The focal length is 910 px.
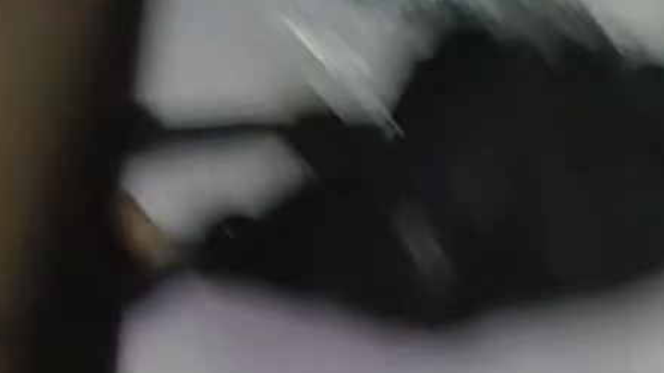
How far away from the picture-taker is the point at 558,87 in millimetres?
344

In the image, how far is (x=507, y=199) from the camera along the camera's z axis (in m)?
0.356

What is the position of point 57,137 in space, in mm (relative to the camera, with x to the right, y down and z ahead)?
(-514, -93, 1706)

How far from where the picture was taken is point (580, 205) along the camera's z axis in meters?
0.355

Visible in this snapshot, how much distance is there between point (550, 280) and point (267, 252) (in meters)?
0.120

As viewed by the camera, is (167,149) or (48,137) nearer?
(167,149)

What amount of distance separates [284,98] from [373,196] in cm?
12.7

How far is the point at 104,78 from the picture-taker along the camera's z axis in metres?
1.600

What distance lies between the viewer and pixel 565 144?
0.347m

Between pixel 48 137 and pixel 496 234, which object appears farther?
pixel 48 137

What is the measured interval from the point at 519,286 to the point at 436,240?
0.139ft

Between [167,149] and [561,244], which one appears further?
[167,149]

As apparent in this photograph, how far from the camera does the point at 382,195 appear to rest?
1.220ft

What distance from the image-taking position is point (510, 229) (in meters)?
0.360

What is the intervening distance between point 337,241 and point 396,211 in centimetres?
2.9

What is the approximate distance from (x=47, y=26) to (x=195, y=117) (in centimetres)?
116.8

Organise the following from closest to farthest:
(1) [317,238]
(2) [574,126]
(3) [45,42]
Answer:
1. (2) [574,126]
2. (1) [317,238]
3. (3) [45,42]

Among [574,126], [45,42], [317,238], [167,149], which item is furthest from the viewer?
[45,42]

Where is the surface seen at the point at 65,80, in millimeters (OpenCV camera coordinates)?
(-475, -189, 1622)

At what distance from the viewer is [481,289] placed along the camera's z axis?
0.373 meters

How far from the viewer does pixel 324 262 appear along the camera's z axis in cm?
38.0

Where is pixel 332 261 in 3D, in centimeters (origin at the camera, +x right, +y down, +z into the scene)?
(0.0, 3.1, 37.9)
